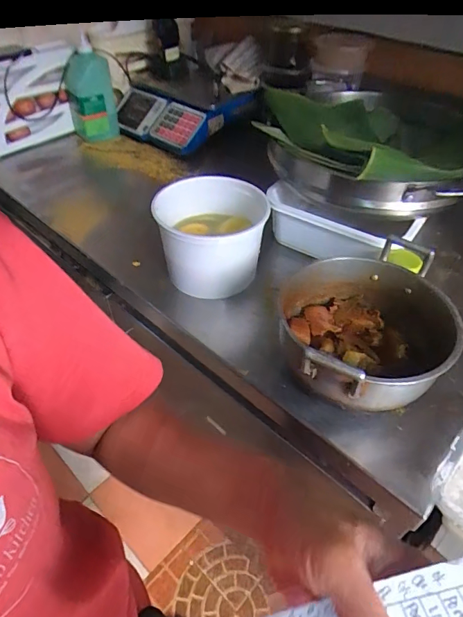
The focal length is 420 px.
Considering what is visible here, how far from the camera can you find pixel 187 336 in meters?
0.576

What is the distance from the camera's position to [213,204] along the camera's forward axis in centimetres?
64.5

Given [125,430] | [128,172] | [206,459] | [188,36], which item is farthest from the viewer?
[188,36]

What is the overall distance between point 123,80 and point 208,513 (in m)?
1.002

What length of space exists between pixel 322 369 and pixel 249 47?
813 mm

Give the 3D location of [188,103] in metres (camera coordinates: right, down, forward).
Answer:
(-0.092, -0.435, 0.882)

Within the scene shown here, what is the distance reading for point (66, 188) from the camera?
919 mm

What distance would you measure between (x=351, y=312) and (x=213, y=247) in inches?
7.90

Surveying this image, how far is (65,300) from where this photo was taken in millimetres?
253

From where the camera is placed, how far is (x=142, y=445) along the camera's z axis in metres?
0.315

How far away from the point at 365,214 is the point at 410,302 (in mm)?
152

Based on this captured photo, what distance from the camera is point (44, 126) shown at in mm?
906

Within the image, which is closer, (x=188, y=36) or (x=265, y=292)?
(x=265, y=292)

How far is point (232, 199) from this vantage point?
2.071ft

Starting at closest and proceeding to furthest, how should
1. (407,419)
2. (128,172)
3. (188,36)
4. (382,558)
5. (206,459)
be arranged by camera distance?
(382,558) → (206,459) → (407,419) → (128,172) → (188,36)

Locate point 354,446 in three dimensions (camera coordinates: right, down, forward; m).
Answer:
(0.137, 0.153, 0.463)

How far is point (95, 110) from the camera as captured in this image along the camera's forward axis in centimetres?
88.9

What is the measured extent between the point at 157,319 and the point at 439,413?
382 millimetres

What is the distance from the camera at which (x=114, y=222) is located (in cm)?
84.1

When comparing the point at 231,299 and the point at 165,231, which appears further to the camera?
the point at 231,299

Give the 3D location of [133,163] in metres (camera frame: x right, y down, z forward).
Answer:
(-0.211, -0.311, 0.895)

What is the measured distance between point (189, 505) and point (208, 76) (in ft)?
3.089

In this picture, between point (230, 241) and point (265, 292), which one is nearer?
point (230, 241)
